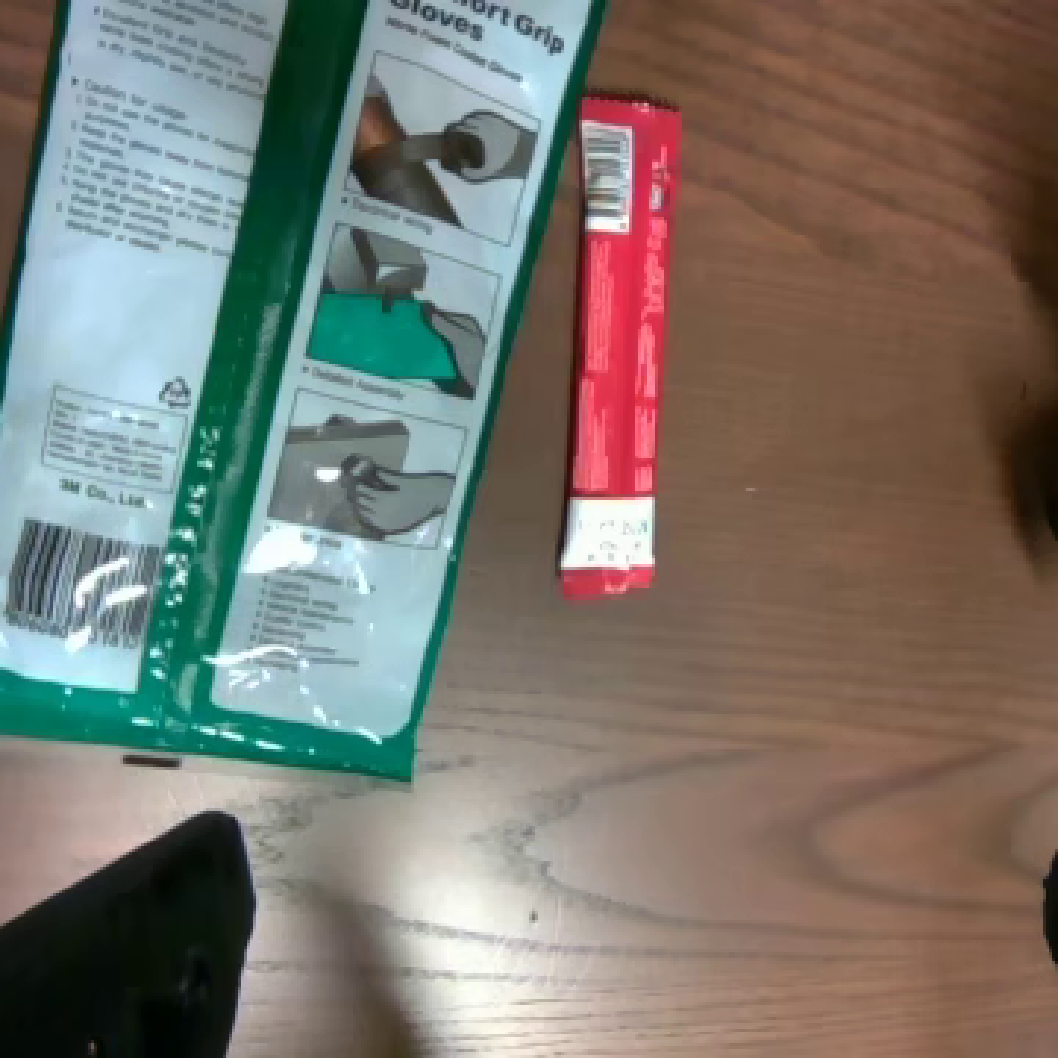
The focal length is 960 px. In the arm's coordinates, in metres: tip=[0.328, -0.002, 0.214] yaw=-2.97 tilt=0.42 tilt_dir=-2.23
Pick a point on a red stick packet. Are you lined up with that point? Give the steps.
Red stick packet: at (630, 127)
Going straight down, the gripper lands at: (423, 523)
Error right in the image ≈ 0.067 m
Error up in the image ≈ 0.120 m
Image right, in the arm's axes = (cos(yaw), sin(yaw)) = (cos(-2.97), sin(-2.97)) = (-0.985, -0.171)
Image up, in the arm's axes = (-sin(yaw), cos(yaw)) = (0.171, -0.985)
Move = error right × image right + error up × image up = 0.067 × (-0.985, -0.171) + 0.120 × (0.171, -0.985) = (-0.045, -0.130) m
Target = tip + move = (0.328, -0.002) + (-0.045, -0.130) = (0.283, -0.132) m
Length of the move = √((-0.045)² + (-0.130)²) = 0.138 m
Lined up (within 0.02 m)? 0.138 ≥ 0.02, so no
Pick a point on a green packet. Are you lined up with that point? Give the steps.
Green packet: at (292, 186)
Going straight down, the gripper lands at: (423, 523)
Error right in the image ≈ -0.033 m
Error up in the image ≈ 0.096 m
Image right, in the arm's axes = (cos(yaw), sin(yaw)) = (cos(-2.97), sin(-2.97)) = (-0.985, -0.171)
Image up, in the arm's axes = (-sin(yaw), cos(yaw)) = (0.171, -0.985)
Move = error right × image right + error up × image up = -0.033 × (-0.985, -0.171) + 0.096 × (0.171, -0.985) = (0.049, -0.089) m
Target = tip + move = (0.328, -0.002) + (0.049, -0.089) = (0.377, -0.091) m
Length of the move = √(0.049² + (-0.089)²) = 0.102 m
Lined up (within 0.02 m)? 0.102 ≥ 0.02, so no
